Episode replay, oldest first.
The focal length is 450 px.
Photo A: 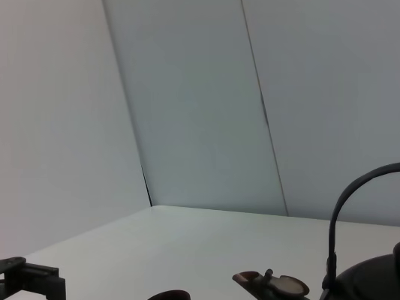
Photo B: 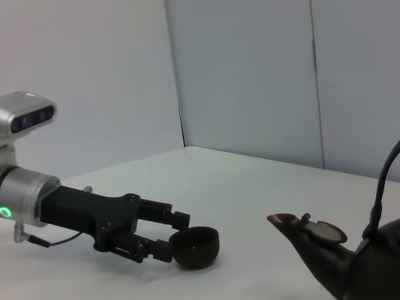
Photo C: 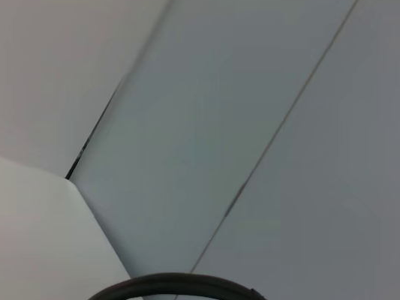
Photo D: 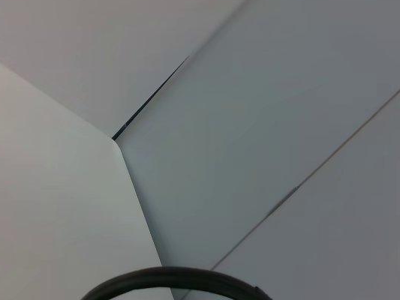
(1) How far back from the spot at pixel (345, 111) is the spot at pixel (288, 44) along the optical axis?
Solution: About 13 cm
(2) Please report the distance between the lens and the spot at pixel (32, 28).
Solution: About 71 cm
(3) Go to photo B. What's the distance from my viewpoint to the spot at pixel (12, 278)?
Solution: About 48 cm
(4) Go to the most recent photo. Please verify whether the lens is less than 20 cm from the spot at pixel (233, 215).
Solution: No
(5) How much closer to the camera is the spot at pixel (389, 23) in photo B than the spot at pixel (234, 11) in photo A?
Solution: 13 cm
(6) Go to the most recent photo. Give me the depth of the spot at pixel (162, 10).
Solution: About 76 cm
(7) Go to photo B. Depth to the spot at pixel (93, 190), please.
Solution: About 79 cm
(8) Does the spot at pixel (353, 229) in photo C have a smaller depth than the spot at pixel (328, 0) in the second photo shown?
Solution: Yes
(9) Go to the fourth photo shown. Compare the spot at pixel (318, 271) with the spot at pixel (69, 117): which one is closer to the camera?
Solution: The spot at pixel (318, 271)
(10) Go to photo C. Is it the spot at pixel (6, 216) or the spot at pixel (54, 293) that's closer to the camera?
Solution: The spot at pixel (54, 293)
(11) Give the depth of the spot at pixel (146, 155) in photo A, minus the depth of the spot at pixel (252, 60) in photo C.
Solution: 42 cm
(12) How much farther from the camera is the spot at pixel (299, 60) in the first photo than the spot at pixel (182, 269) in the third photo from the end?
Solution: 21 cm
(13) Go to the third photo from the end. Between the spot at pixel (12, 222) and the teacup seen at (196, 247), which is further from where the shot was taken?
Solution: The spot at pixel (12, 222)
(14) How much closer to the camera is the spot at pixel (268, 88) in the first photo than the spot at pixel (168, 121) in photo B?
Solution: 30 cm
